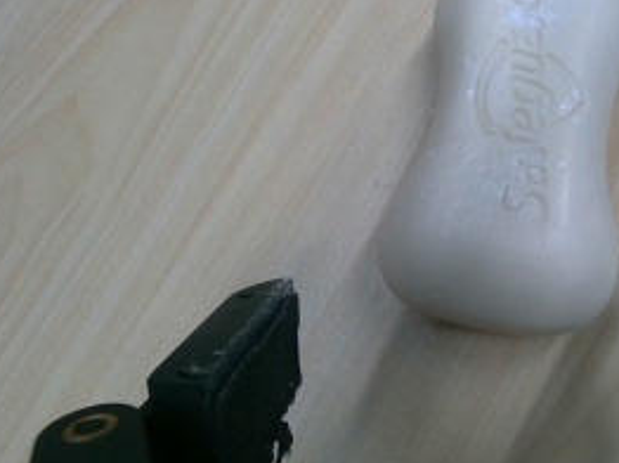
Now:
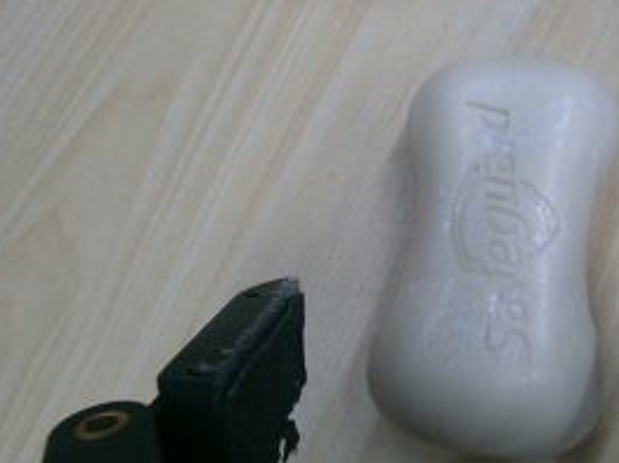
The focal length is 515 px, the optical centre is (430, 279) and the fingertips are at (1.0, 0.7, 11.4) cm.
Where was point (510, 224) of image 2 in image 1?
[534, 94]
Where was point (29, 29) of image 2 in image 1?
out of view
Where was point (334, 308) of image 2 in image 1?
[347, 198]
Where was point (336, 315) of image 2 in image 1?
[349, 205]
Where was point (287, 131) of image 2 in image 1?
[311, 31]
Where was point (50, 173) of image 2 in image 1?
[72, 61]
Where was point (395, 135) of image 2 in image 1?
[420, 39]
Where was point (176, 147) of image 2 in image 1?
[199, 41]
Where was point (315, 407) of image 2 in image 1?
[323, 293]
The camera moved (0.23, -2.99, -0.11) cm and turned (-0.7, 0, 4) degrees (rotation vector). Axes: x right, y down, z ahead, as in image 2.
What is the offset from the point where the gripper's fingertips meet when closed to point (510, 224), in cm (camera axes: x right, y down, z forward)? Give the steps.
In image 1: (534, 94)
Lens distortion: small
With the camera's turn undone = (534, 94) rotated by (0.7, 0, -4) degrees = (521, 80)
Disparity in y = 80 - 224 = -144 px
Pixels from centre = 80 - 279 = -199 px
Depth = (focal length * move down - pixels from centre * move ahead) / disparity = (515 * (-2.99) - (-199) * (-0.11)) / (-144) = (-1539.85 - 21.89) / (-144) = -1561.74 / (-144) = 10.8 cm
Right of the camera = (x - centre x) * depth / focal length = (510 - 430) * 10.8 / 515 = 1.7 cm
Down from the camera = (y - centre y) * depth / focal length = (224 - 279) * 10.8 / 515 = -1.2 cm
Offset = (right, down, depth) - fingertips = (1.7, -1.2, 10.8) - (1.0, 0.7, 11.4) = (0.7, -1.9, -0.6) cm
Between the fingers? no
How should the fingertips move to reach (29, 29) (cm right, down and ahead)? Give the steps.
In image 1: out of view, so can't triangulate
Depth by eye ≈ 18.0 cm
Right of the camera ≈ -14.2 cm
Down from the camera ≈ -8.8 cm
Offset = (right, down, depth) - fingertips = (-14.2, -8.8, 18.0) - (1.0, 0.7, 11.4) = (-15.2, -9.5, 6.6) cm
Between the fingers? no
